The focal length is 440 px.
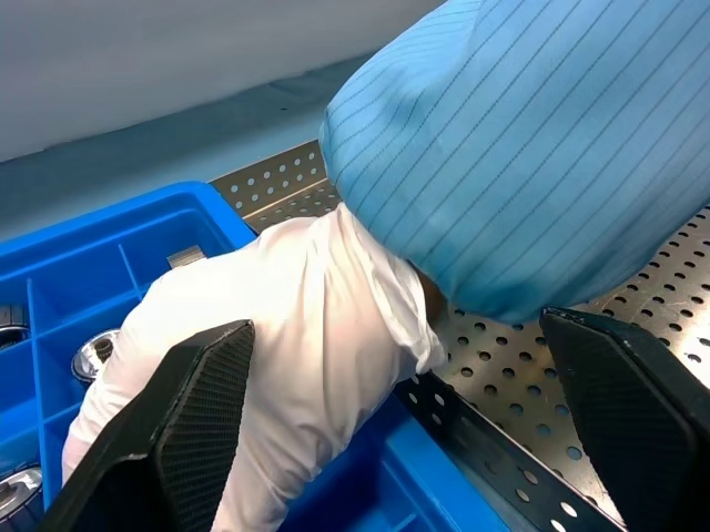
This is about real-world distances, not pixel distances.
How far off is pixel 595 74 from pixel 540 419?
0.168 meters

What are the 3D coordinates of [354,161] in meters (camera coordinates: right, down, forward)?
(0.000, -0.029, 0.117)

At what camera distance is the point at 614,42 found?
0.302 feet

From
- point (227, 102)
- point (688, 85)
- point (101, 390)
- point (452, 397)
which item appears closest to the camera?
point (688, 85)

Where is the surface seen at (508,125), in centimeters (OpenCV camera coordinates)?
(3.5, -3.3, 9.9)

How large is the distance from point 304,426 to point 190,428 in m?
0.049

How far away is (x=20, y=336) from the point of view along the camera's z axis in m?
0.238

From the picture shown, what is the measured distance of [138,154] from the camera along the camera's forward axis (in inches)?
17.51

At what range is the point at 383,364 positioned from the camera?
0.393ft

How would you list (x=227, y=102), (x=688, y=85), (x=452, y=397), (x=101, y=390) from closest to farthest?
(x=688, y=85)
(x=101, y=390)
(x=452, y=397)
(x=227, y=102)

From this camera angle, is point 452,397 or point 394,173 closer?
point 394,173

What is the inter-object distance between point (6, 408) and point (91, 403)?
15.1 cm

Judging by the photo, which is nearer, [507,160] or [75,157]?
[507,160]

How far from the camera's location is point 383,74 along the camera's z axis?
0.115 meters

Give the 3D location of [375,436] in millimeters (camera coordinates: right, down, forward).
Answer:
(7, 59, 153)

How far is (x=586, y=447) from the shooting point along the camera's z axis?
8.7 cm

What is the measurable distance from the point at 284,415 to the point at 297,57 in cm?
44.9

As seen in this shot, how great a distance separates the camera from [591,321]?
0.085 meters

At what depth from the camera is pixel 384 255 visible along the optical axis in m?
0.116

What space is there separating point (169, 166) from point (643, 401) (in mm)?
465

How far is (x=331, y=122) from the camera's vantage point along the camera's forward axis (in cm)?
12.5
